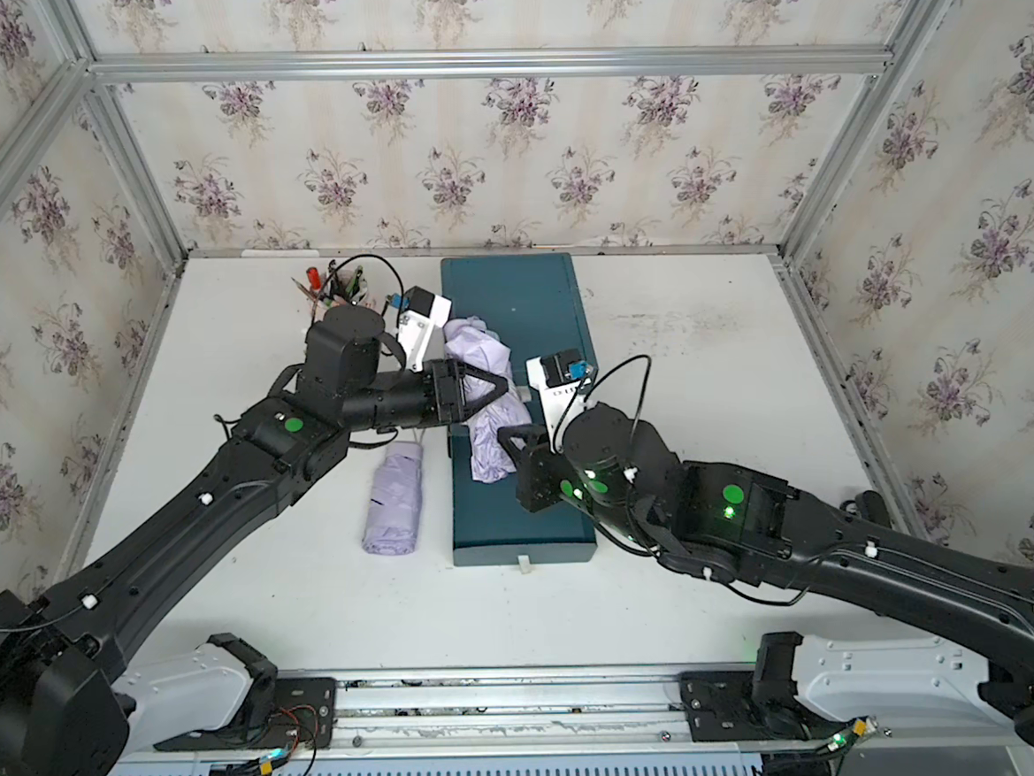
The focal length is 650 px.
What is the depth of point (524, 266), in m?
0.903
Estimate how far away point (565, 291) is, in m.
0.877
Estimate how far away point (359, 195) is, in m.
1.179
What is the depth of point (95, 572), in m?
0.438
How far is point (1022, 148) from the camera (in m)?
0.807
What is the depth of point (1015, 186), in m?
0.812
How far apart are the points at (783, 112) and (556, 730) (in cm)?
97.0
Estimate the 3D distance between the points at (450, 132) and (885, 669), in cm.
90.1
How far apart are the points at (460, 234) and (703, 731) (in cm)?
85.6
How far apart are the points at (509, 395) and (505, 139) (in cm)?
55.3
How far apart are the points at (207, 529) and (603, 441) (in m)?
0.302
